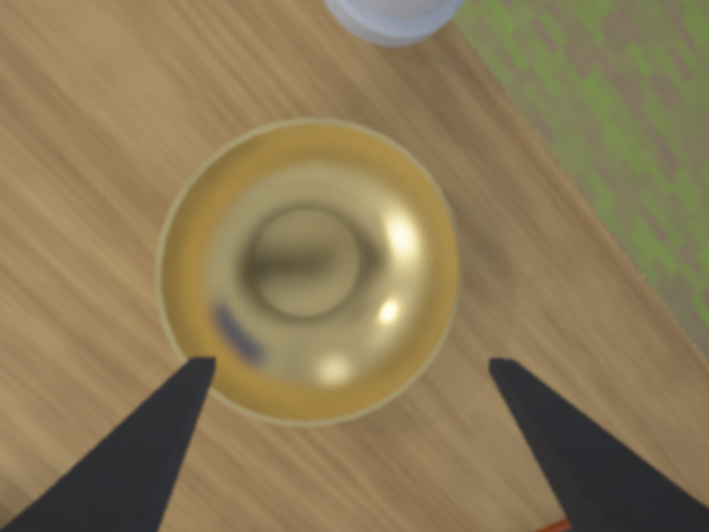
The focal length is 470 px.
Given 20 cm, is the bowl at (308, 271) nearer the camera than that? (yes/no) No.
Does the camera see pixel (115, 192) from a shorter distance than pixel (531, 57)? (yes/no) Yes.
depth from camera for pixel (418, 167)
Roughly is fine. I'd say 24 cm.
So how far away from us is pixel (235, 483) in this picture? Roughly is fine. It's 29 cm away.
